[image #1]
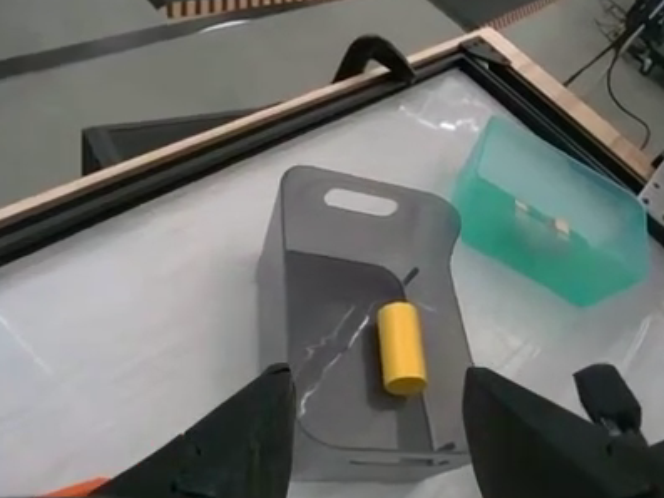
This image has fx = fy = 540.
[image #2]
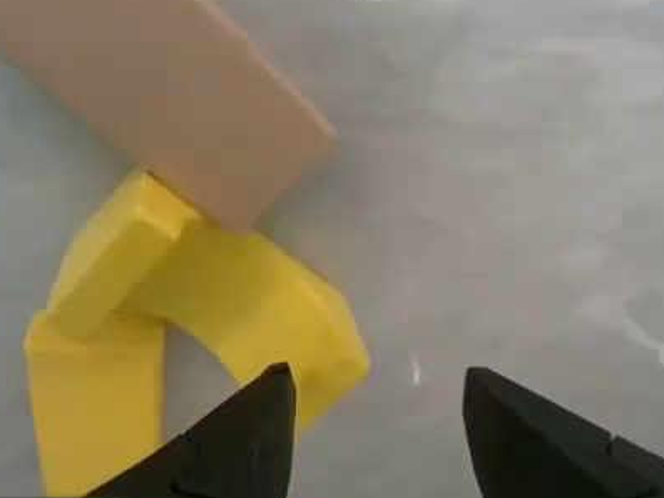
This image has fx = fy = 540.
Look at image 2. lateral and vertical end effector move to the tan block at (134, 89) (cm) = 4.4 to the left, 5.7 up
